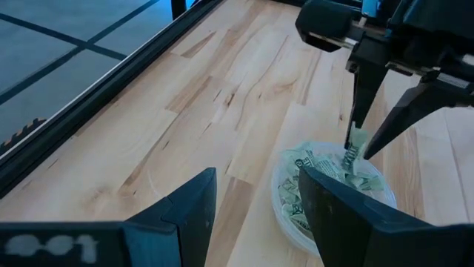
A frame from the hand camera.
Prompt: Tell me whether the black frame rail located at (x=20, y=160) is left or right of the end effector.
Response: Left.

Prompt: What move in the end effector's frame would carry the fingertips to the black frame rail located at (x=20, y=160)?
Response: Left by 9.2 inches / down by 2.0 inches / forward by 4.8 inches.

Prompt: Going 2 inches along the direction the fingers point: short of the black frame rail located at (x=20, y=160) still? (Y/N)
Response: Y.

